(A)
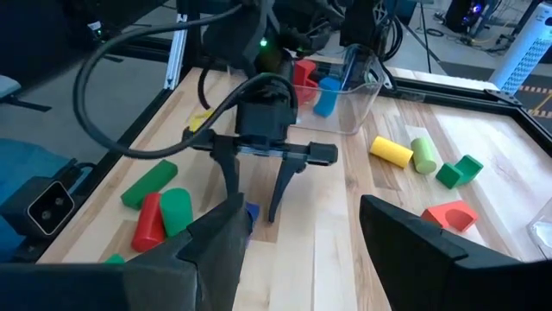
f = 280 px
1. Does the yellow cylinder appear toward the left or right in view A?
Right.
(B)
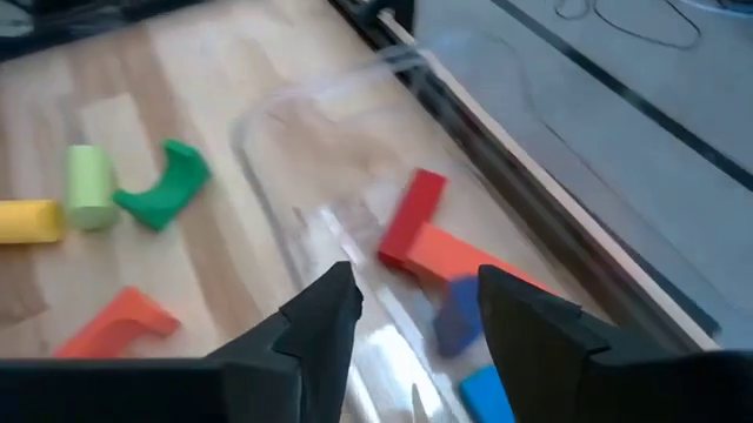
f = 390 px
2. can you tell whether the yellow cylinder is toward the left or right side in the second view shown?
Left.
